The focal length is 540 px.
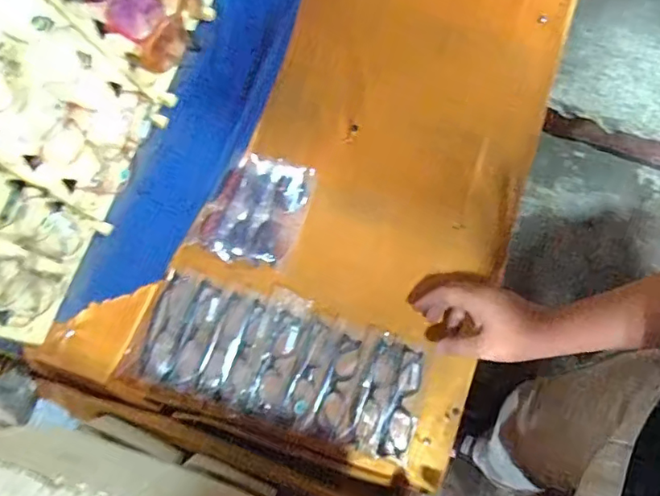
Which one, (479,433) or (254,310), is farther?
(479,433)

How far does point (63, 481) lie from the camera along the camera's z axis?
0.358 m

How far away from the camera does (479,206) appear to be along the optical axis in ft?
2.489

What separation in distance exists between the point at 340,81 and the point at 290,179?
0.175 m

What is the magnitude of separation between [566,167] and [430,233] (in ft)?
3.018

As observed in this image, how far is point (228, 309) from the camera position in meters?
0.698

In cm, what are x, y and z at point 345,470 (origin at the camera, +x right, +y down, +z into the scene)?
(1.9, 27.2, 65.5)

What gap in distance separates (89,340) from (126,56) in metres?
0.346

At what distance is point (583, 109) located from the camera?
4.664ft

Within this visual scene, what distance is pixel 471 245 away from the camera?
2.451 feet

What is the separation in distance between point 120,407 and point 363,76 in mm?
562

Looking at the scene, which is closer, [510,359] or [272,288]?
[510,359]

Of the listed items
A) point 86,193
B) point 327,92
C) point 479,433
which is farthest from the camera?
point 479,433

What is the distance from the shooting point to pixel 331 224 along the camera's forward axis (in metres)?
0.733

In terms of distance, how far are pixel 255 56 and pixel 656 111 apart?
113.0 centimetres

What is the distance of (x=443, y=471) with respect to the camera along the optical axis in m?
0.655

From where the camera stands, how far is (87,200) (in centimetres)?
63.9

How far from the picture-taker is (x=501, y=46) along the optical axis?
0.838 m

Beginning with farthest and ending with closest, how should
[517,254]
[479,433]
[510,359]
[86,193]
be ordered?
[517,254] > [479,433] > [86,193] > [510,359]

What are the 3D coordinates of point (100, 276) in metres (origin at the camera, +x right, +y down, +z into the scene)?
(-0.291, 0.036, 0.678)

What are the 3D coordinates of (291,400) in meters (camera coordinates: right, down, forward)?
(-0.047, 0.188, 0.661)

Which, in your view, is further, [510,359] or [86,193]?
[86,193]

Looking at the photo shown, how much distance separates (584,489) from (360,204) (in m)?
0.430
